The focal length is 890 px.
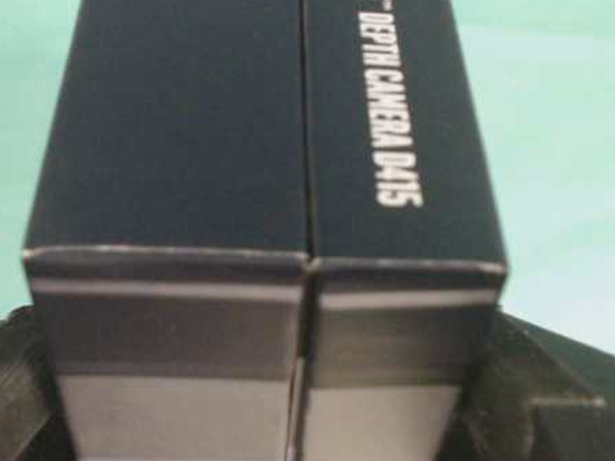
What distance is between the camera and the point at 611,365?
109mm

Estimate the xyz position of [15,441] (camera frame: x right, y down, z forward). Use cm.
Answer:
(-3.7, 2.7, 11.0)

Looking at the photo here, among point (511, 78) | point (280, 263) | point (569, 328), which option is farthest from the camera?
point (569, 328)

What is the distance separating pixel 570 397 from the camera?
0.098m

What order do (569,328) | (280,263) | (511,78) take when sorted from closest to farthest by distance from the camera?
(280,263)
(511,78)
(569,328)

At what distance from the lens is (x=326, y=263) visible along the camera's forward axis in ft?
0.335

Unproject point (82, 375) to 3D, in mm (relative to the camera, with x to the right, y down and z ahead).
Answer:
(-29, 19, 112)

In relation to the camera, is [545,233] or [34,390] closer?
[34,390]

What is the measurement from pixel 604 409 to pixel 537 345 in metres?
0.021

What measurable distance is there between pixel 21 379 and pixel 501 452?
60 millimetres

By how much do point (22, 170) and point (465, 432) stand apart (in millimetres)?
360

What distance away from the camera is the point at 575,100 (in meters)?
0.426

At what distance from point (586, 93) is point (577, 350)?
1.096ft

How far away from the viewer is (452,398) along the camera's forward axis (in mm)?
118

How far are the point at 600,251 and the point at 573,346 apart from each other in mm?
359

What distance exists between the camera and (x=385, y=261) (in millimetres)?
102

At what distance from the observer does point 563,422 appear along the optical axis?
0.093 metres

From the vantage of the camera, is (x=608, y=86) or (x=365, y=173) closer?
(x=365, y=173)

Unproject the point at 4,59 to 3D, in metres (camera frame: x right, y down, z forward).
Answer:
(-0.143, -0.081, 0.418)

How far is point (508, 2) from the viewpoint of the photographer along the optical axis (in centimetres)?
40.7

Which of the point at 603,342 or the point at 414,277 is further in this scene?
the point at 603,342

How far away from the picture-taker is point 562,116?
429 mm
